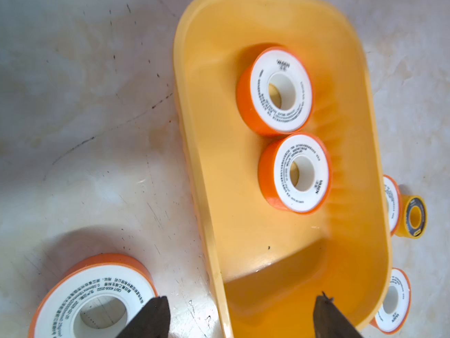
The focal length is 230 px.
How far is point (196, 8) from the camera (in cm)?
12.7
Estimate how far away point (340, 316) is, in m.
0.080
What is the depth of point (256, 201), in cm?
21.4
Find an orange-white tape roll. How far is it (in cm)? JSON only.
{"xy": [307, 185], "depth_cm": 21.8}
